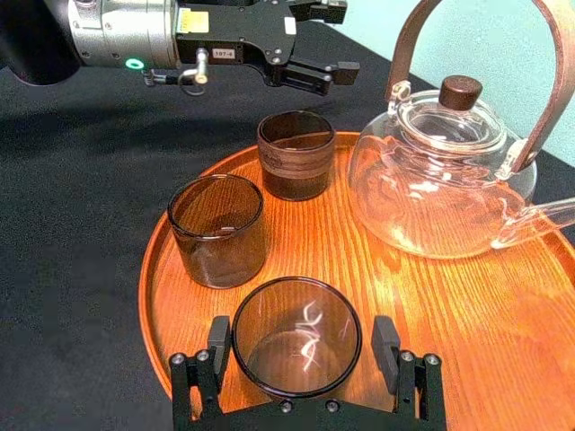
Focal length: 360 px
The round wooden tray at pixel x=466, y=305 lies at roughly 25 cm from the camera.
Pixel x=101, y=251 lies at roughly 30 cm from the camera.
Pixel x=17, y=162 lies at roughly 39 cm from the camera.
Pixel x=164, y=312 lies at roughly 25 cm from the camera.
